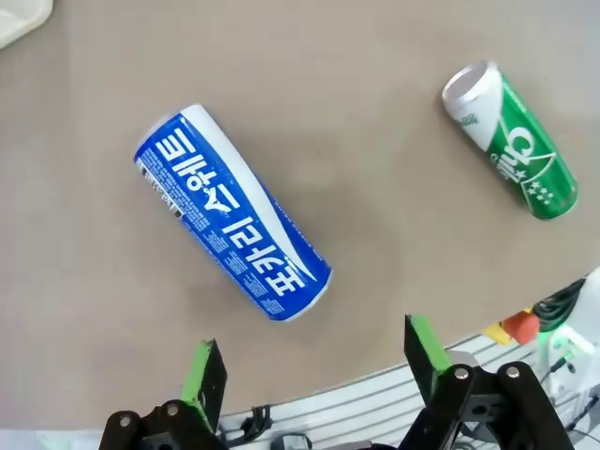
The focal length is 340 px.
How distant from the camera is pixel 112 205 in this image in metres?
0.196

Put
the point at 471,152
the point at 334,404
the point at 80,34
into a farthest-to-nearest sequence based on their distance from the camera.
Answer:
the point at 334,404, the point at 471,152, the point at 80,34

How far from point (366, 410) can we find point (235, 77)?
0.421 metres

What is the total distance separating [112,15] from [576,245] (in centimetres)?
50.2

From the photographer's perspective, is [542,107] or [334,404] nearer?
[542,107]

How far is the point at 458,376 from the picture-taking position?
0.306 ft

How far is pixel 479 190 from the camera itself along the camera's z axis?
25.4cm

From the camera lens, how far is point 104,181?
192 millimetres

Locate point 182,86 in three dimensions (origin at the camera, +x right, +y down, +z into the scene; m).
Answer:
(-0.070, -0.091, 0.192)

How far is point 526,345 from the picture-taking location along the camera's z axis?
1.433 ft

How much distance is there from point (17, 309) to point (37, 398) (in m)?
0.085

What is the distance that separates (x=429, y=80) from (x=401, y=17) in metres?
0.054

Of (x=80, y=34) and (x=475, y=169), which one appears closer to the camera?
(x=80, y=34)

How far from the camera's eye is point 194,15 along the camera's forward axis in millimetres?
184

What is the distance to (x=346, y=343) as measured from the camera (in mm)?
251

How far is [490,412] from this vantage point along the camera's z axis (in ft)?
0.292

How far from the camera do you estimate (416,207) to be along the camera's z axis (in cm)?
24.3

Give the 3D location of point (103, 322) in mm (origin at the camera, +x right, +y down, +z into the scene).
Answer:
(-134, 63, 207)

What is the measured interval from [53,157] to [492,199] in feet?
1.114

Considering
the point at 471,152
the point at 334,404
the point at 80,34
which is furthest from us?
the point at 334,404

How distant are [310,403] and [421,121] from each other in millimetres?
345

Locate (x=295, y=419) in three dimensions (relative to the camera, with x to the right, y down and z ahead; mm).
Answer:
(2, 240, 390)
